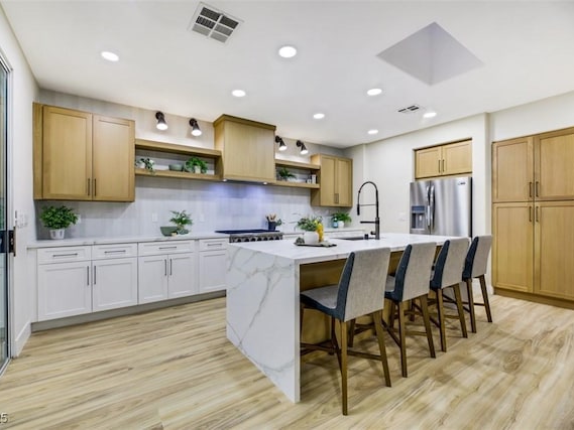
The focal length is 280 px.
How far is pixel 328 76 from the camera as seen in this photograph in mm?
3023

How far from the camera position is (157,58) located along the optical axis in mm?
2619

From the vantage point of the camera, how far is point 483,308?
3680mm

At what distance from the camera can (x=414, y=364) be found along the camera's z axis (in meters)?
2.27

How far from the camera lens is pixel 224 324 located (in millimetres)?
3013

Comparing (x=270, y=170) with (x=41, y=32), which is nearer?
(x=41, y=32)

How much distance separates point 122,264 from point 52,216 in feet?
2.93

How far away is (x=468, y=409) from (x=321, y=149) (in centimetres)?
501

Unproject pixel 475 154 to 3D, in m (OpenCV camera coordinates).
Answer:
(2.78, -0.90, 4.33)

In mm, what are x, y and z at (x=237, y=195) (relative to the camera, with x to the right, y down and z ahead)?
(-843, -323, 4729)

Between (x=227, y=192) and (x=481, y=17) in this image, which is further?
(x=227, y=192)

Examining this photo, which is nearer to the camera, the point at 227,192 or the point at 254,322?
the point at 254,322

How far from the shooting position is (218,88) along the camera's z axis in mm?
3250

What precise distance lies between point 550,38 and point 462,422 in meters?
3.05

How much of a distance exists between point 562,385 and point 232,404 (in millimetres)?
2237

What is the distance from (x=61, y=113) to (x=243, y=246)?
2630 mm

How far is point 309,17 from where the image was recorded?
2116 mm

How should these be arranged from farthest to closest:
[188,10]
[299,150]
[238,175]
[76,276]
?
[299,150]
[238,175]
[76,276]
[188,10]

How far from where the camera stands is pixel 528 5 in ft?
6.86

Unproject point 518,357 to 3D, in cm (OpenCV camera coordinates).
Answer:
(187, 116, 240)

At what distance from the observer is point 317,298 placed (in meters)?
1.93

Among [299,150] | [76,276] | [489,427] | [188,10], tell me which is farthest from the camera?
[299,150]

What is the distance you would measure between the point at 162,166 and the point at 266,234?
1813 millimetres
